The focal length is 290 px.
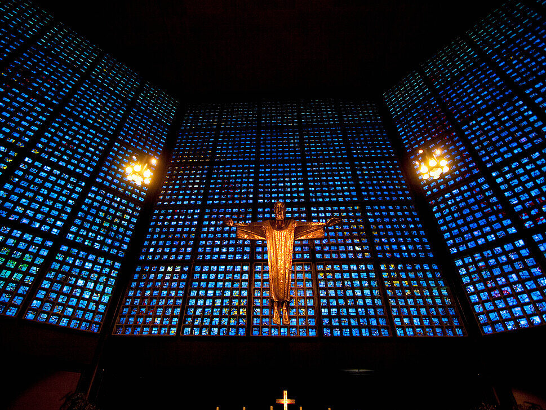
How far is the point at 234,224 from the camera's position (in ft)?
25.8

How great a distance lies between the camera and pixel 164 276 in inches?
359

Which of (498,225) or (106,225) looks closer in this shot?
(498,225)

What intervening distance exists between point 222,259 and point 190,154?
221 inches

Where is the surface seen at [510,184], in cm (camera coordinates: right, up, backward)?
(693, 59, -810)

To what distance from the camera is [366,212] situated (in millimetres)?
10127

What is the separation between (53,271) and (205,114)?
9846 millimetres

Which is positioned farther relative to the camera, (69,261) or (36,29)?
(36,29)

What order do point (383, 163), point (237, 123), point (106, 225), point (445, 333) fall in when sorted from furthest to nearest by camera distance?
point (237, 123), point (383, 163), point (106, 225), point (445, 333)

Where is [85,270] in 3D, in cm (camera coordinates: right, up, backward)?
(-540, -189, -848)

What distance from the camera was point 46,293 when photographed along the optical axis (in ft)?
25.2

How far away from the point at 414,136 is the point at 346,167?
10.1 ft

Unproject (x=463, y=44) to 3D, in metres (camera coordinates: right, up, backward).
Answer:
(8.02, 6.75, -11.78)

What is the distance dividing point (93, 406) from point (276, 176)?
28.5ft

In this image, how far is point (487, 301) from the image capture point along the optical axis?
7397mm

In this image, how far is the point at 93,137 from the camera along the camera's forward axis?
10492 mm

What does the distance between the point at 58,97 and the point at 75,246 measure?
546 cm

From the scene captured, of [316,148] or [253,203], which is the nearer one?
[253,203]

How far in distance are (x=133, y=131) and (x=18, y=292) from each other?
7.01 metres

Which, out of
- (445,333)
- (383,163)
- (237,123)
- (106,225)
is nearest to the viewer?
(445,333)

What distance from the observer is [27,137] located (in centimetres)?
887

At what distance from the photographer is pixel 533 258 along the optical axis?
278 inches

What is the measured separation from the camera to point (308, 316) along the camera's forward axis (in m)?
8.03
